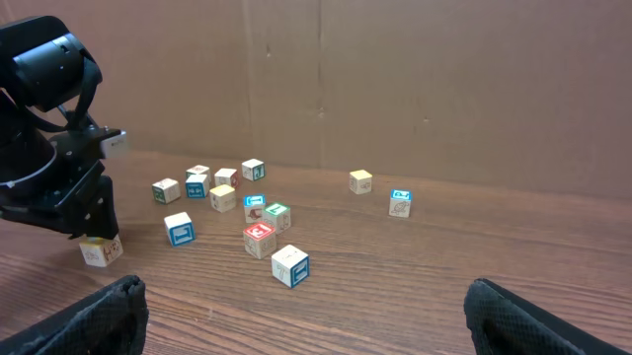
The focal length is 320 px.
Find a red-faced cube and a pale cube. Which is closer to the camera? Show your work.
Red-faced cube: at (260, 235), depth ≈ 39.5 cm
Pale cube: at (400, 195), depth ≈ 47.8 cm
Comparison: 39.5 < 47.8
Closer: red-faced cube
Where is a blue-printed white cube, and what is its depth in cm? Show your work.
Location: (181, 232)
Edge pixels: (176, 215), (184, 243)
Size in pixels = √((184 − 176)² + (243 − 215)²) = 29 px
True size ≈ 4.0 cm
Distance from the camera = focal length × true size / size in pixels = 320 × 4.0 / 29 = 44.1 cm
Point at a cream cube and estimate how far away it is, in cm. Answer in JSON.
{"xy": [102, 250], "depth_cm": 38.0}
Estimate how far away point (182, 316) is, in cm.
31.9
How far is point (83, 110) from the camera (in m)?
0.316
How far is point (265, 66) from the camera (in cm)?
61.0
